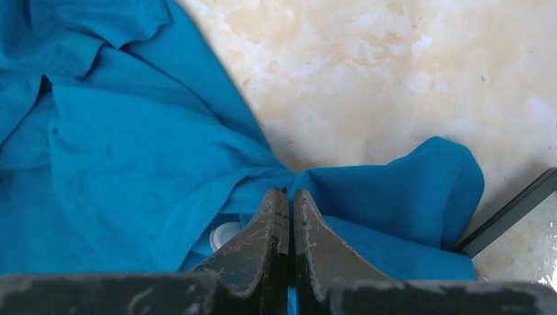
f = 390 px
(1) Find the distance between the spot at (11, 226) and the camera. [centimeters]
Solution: The spot at (11, 226) sits about 33.3 centimeters away.
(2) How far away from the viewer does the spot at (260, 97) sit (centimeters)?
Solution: Roughly 25.7 centimeters from the viewpoint.
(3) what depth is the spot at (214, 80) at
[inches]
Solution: 10.4 inches from the camera.
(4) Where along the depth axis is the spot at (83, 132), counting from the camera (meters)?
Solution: About 0.282 meters from the camera.
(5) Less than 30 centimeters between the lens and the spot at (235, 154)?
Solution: yep
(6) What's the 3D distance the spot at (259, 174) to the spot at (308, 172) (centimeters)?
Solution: It's about 3.1 centimeters.
